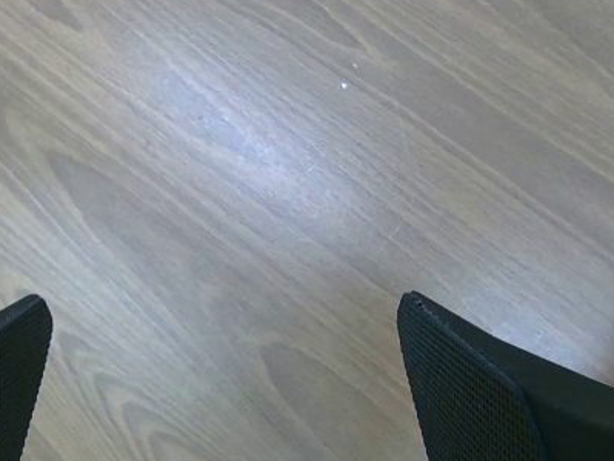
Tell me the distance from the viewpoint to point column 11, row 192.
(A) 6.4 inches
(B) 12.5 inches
(B) 12.5 inches
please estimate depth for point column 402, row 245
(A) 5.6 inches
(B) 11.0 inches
(B) 11.0 inches
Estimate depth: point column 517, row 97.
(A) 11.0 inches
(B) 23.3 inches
(A) 11.0 inches
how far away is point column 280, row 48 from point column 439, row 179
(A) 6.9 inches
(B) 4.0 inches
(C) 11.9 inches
(B) 4.0 inches
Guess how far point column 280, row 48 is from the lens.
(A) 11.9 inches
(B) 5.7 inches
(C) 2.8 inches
(A) 11.9 inches
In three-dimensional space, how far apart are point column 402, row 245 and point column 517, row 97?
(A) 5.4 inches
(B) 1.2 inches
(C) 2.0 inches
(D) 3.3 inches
(D) 3.3 inches
